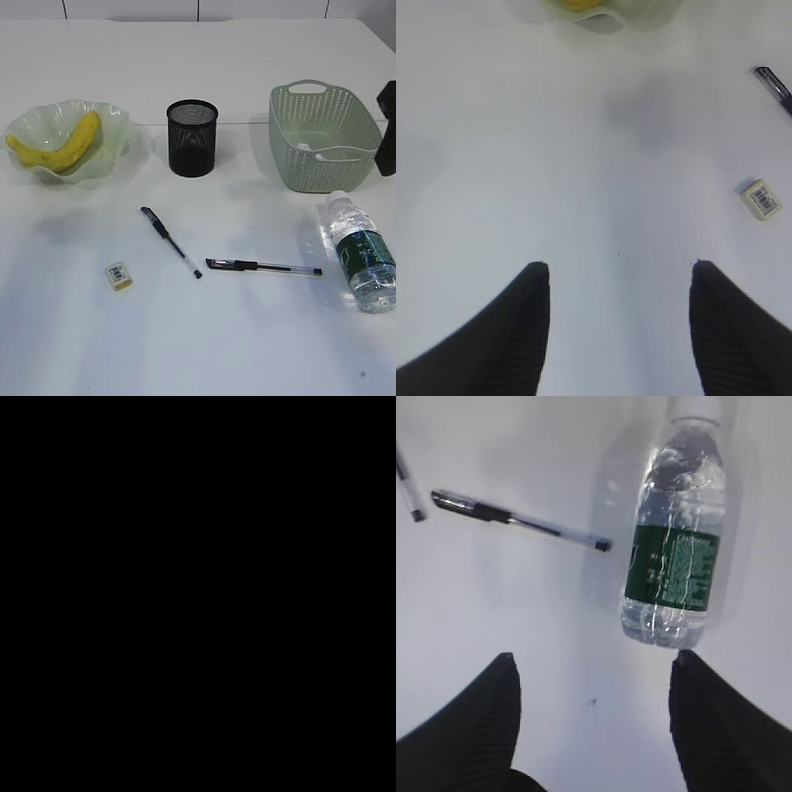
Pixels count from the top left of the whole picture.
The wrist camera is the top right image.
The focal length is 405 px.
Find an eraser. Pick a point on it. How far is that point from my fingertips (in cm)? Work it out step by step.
Where the fingertips would meet: at (621, 291), depth ≈ 12.0 cm
Eraser: at (761, 200), depth ≈ 36.3 cm
Ahead = object depth - fingertip depth = 36.3 - 12.0 = 24.3 cm
Right of the fingertips ≈ 12.9 cm
Down from the fingertips ≈ -1.7 cm
Distance = √(ahead² + right² + down²) = √(24.3² + 12.9² + (-1.7)²) = 27.6 cm
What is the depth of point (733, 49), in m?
0.389
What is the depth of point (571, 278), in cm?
34.1
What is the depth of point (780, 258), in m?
0.370
